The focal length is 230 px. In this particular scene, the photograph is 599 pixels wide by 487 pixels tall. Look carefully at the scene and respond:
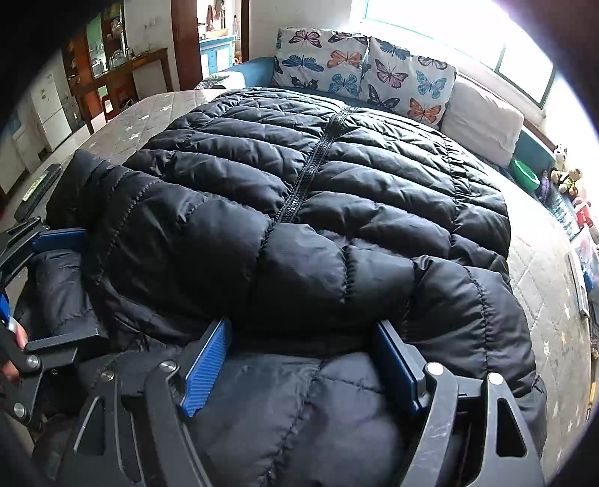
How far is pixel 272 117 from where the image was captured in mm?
241

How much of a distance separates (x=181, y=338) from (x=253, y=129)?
21.3 cm

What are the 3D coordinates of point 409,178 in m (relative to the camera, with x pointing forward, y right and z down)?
(0.187, 0.098, -0.071)

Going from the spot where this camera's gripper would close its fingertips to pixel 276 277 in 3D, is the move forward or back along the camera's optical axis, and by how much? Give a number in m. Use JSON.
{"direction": "back", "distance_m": 0.028}

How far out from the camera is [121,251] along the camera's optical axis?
10.3 centimetres

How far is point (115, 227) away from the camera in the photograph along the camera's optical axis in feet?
0.349

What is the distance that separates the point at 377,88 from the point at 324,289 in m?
1.468

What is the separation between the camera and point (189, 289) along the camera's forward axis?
107 mm

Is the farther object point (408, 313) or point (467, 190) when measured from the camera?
point (467, 190)

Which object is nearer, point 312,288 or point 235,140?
point 312,288

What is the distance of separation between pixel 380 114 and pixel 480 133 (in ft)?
4.182

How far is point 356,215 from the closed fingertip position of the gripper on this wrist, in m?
0.081

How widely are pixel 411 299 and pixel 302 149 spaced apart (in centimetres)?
17.2

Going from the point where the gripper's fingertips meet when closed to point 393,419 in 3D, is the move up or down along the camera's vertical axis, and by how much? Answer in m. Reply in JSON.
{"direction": "down", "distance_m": 0.023}

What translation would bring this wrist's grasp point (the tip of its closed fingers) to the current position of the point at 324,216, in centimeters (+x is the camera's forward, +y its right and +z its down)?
(3.3, 1.5, -6.5)

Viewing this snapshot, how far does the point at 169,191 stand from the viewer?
0.116 meters

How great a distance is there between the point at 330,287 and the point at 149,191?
0.390 ft

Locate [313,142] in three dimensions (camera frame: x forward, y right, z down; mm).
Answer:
(220, 13, -118)

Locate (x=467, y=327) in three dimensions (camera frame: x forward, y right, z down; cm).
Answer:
(9.2, 8.4, 3.6)

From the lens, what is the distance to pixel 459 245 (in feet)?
0.483

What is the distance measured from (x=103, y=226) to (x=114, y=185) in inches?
1.27

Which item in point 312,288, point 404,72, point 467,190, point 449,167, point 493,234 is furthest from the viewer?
point 404,72

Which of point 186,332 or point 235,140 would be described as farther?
point 235,140

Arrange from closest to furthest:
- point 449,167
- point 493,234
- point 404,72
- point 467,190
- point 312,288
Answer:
point 312,288 → point 493,234 → point 467,190 → point 449,167 → point 404,72

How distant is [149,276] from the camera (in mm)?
104

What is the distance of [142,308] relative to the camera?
0.335ft

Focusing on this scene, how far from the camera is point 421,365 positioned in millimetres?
72
